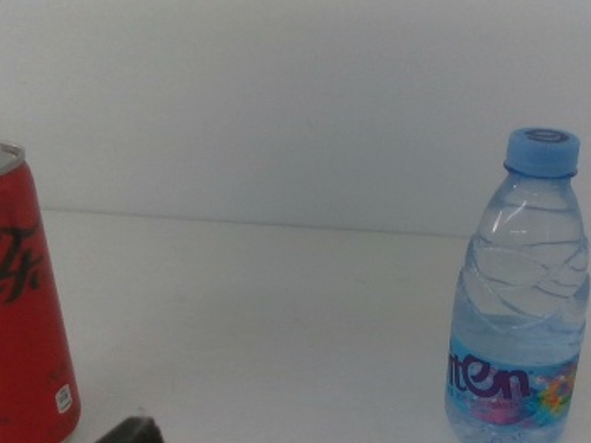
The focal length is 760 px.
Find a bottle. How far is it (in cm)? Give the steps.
Pixel: (522, 278)
Opposite edges: (458, 285), (586, 301)
Apparent size = sqrt((586 - 458)^2 + (301 - 285)^2) = 129 px
Real size: about 6.0 cm
Distance = focal length * real size / apparent size = 760 * 6.0 / 129 = 35.3 cm
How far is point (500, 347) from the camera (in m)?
0.36
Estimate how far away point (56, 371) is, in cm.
36.8
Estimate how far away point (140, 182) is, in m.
0.67
